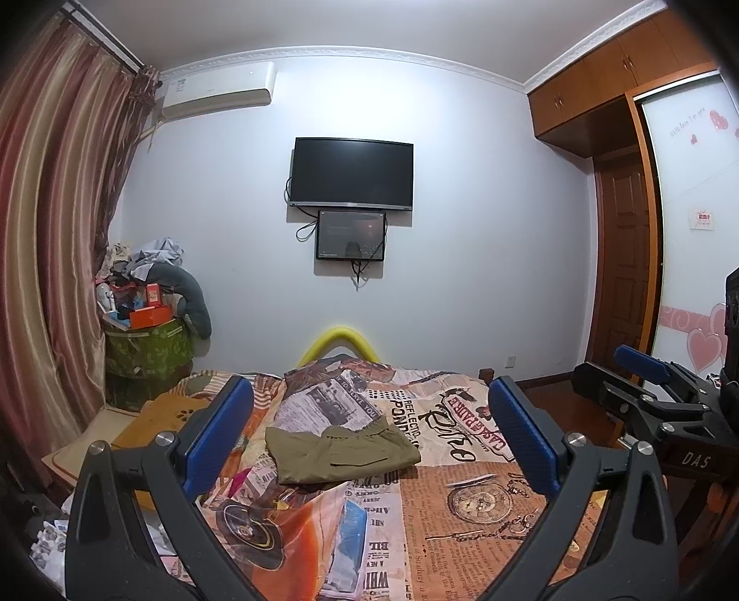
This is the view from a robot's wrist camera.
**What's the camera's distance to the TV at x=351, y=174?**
About 1.55 m.

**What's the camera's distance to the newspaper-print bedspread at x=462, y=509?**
About 0.40 m.

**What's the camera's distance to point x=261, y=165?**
About 1.54 m.

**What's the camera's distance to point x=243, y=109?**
About 1.46 m.

